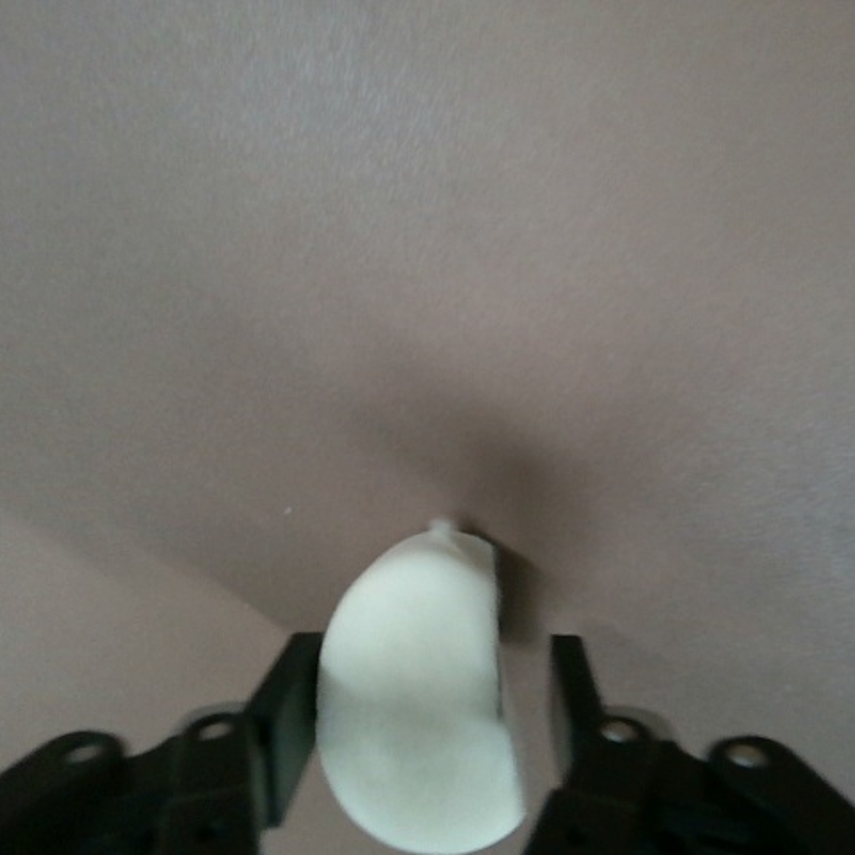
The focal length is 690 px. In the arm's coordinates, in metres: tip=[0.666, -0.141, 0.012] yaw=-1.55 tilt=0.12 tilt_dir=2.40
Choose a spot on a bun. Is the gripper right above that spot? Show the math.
Bun: at (421, 704)
Spot straight below the gripper: (434, 696)
Gap right in the picture ~ 0.002 m
Gap up in the picture ~ 0.016 m
Picture right, in the arm's axes = (cos(yaw), sin(yaw)) = (cos(-1.55), sin(-1.55)) = (0.021, -1.000)
Picture up, in the arm's axes = (-sin(yaw), cos(yaw)) = (1.000, 0.021)
Move = gap right * picture right + gap up * picture up = 0.002 * (0.021, -1.000) + 0.016 * (1.000, 0.021) = (0.016, -0.002) m
New position = tip + move = (0.666, -0.141) + (0.016, -0.002) = (0.682, -0.143) m
Length of the move = sqrt(0.016**2 + (-0.002)**2) = 0.016 m
Lined up (within 0.02 m)? 0.016 < 0.02, so yes
